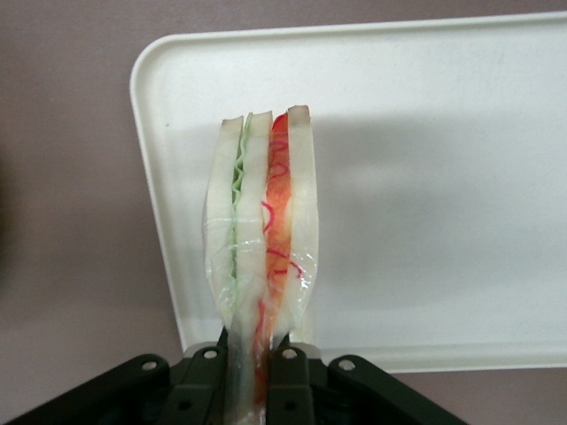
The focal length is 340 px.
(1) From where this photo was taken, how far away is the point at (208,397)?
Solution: Roughly 0.088 m.
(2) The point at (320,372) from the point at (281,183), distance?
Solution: Roughly 0.078 m.
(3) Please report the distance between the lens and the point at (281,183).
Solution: Roughly 0.152 m.
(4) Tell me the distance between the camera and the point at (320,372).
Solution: Roughly 0.114 m.
